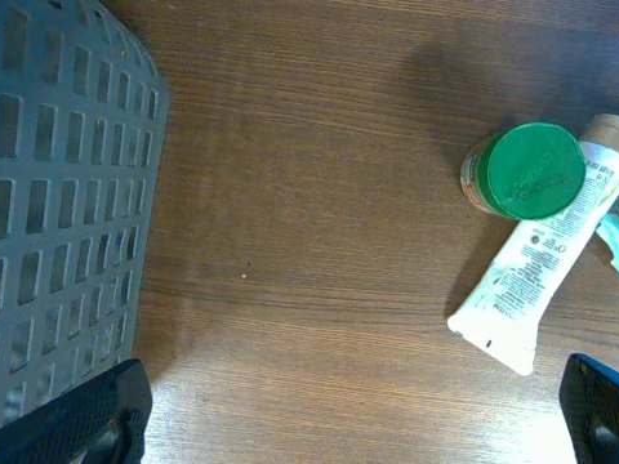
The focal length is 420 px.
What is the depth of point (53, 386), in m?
0.247
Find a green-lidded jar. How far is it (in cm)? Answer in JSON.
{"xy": [525, 168], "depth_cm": 27.7}
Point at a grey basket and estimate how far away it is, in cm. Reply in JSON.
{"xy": [57, 90], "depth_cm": 20.3}
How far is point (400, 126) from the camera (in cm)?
35.8
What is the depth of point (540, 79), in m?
0.351
